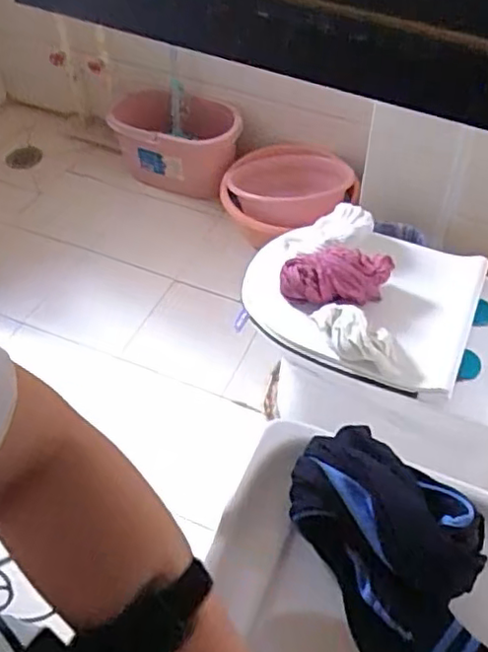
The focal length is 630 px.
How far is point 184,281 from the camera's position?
193.8 cm

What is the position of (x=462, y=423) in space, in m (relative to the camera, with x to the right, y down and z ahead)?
(0.417, 0.185, 1.199)

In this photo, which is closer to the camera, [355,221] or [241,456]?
[355,221]

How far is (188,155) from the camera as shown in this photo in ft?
6.697

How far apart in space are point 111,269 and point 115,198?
1.080 ft

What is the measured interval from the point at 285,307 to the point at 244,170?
1.011m

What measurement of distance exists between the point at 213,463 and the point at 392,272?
2.325ft

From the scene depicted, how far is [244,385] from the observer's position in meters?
1.697

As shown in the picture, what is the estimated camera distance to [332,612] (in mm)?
670

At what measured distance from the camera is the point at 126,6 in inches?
15.39

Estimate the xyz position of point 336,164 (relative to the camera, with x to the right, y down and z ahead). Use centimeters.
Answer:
(30.6, -53.5, 202.9)

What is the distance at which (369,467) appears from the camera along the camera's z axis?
0.620 meters

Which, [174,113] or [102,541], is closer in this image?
[102,541]

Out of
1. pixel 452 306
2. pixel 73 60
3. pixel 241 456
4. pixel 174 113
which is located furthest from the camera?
pixel 73 60

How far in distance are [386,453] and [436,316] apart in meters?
0.677

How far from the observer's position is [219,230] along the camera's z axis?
80.05 inches

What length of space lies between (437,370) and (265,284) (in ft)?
1.277

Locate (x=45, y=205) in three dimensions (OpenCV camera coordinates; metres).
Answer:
(-0.700, -0.430, 2.266)

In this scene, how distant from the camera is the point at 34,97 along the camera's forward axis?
7.848 feet

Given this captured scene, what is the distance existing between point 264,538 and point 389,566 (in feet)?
0.527

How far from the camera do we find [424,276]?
4.224 feet

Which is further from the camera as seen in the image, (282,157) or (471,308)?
(282,157)

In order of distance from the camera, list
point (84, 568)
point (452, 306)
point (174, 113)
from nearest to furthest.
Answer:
point (84, 568) < point (452, 306) < point (174, 113)
